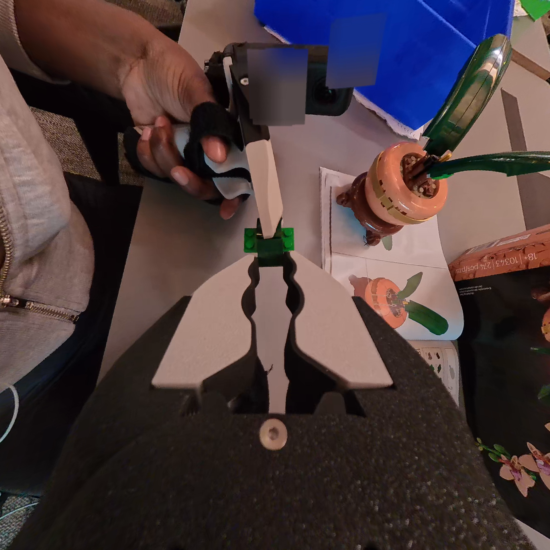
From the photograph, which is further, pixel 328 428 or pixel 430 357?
pixel 430 357

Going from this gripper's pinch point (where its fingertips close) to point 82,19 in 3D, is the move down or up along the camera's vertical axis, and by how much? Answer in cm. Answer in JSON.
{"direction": "up", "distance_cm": 16.4}

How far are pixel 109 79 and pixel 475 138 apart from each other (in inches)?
20.40

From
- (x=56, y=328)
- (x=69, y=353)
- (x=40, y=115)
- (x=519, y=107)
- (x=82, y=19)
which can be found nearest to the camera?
(x=82, y=19)

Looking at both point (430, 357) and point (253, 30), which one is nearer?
point (430, 357)

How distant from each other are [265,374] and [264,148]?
18.1 centimetres

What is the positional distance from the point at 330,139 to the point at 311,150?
0.035 m

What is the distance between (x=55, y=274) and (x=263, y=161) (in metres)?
0.215

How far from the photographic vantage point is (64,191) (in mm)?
179

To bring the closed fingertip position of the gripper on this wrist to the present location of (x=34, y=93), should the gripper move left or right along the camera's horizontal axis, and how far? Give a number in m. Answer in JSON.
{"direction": "left", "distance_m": 0.260}

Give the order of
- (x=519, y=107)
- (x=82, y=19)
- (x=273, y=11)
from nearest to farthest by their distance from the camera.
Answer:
(x=82, y=19) < (x=273, y=11) < (x=519, y=107)

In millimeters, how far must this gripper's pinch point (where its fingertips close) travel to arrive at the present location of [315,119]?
242

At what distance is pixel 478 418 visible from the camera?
0.258 metres

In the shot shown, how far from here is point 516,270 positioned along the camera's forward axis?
0.798ft

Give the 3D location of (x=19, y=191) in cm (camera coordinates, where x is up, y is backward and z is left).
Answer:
(5.2, -14.3, 15.8)

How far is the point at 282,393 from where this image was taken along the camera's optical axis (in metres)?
0.212

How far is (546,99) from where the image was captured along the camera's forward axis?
1.663ft

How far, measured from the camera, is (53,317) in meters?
0.207

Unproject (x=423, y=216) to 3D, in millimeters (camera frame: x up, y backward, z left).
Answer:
(55, -217, -140)

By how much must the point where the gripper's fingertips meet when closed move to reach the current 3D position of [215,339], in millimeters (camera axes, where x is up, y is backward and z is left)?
(-31, 68, 18)

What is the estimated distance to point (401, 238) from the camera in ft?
0.964

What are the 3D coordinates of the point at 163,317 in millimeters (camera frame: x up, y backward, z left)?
(-15, -83, 40)

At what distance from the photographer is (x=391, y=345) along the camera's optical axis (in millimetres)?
74

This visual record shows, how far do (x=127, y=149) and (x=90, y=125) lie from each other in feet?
0.756

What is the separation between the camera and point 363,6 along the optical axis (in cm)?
23.9

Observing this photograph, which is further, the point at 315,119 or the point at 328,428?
the point at 315,119

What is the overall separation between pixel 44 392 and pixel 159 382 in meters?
0.286
